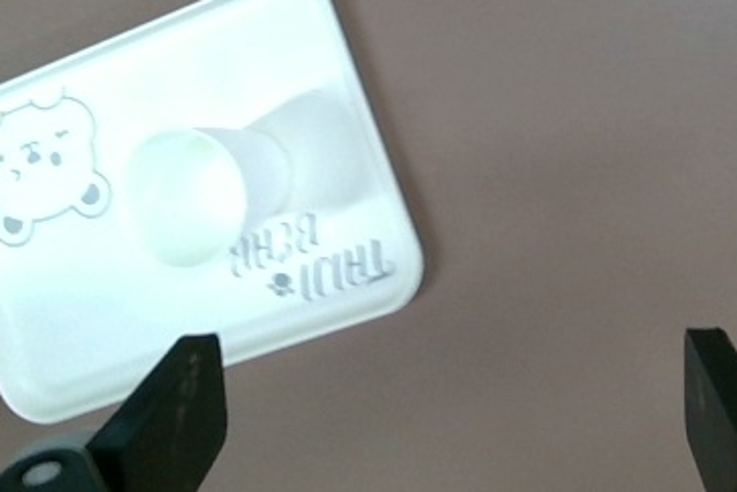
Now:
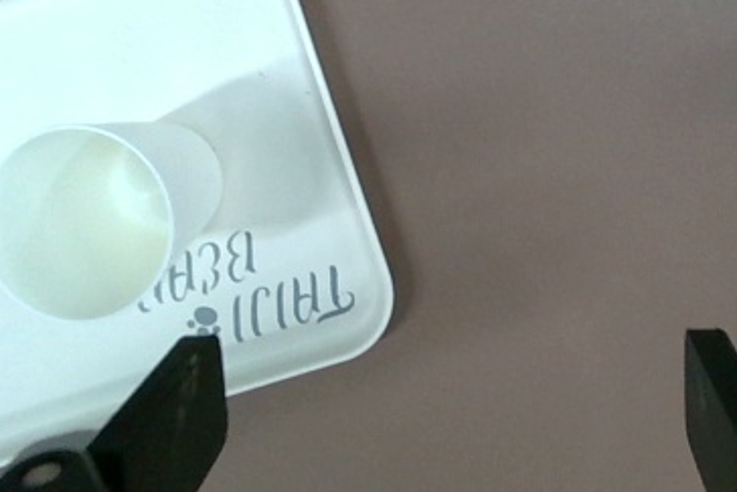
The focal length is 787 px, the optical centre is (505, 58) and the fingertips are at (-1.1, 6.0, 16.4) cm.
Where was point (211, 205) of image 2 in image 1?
[281, 193]
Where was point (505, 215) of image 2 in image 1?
[510, 198]
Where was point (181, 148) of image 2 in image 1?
[257, 149]
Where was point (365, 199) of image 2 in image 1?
[398, 187]
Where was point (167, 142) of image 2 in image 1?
[247, 144]
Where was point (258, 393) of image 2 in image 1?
[319, 340]
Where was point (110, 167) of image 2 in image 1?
[207, 161]
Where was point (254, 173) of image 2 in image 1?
[313, 167]
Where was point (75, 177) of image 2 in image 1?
[183, 169]
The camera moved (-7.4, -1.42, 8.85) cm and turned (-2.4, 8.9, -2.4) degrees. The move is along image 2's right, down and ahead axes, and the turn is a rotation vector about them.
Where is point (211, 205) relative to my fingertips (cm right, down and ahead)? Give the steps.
In image 1: (281, 193)
Lens distortion: small
With the camera's turn undone = (281, 193) rotated by (2.4, -8.9, 2.4) degrees = (138, 154)
Shift in x = 138 − 211 = -73 px
Pixels from centre = 138 − 505 = -367 px
Depth = (focal length × move right − pixels from centre × move ahead) ÷ shift = (787 × (-7.4) − (-367) × 8.85) ÷ (-73) = (-5823.8 − (-3247.95)) ÷ (-73) = -2575.85 ÷ (-73) = 35.3 cm
Right of the camera = (x − centre x) × depth ÷ focal length = (211 − 505) × 35.3 ÷ 787 = -13.2 cm
Down from the camera = (y − centre y) × depth ÷ focal length = (205 − 58) × 35.3 ÷ 787 = 6.6 cm
From the fingertips = (right, down, depth) − fingertips = (-13.2, 6.6, 35.3) − (-1.1, 6.0, 16.4) = (-12.1, 0.6, 18.9) cm
Would the fingertips close on that exact spot? no
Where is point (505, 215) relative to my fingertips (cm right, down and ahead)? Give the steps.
In image 1: (510, 198)
Lens distortion: small
With the camera's turn undone = (510, 198) rotated by (2.4, -8.9, 2.4) degrees = (382, 163)
Shift in x = 382 − 505 = -123 px
Pixels from centre = 382 − 505 = -123 px
Depth = (focal length × move right − pixels from centre × move ahead) ÷ shift = (787 × (-7.4) − (-123) × 8.85) ÷ (-123) = (-5823.8 − (-1088.55)) ÷ (-123) = -4735.25 ÷ (-123) = 38.5 cm
Right of the camera = (x − centre x) × depth ÷ focal length = (505 − 505) × 38.5 ÷ 787 = 0.0 cm
Down from the camera = (y − centre y) × depth ÷ focal length = (215 − 58) × 38.5 ÷ 787 = 7.7 cm
From the fingertips = (right, down, depth) − fingertips = (0.0, 7.7, 38.5) − (-1.1, 6.0, 16.4) = (1.1, 1.7, 22.1) cm
Would the fingertips close on that exact spot? no
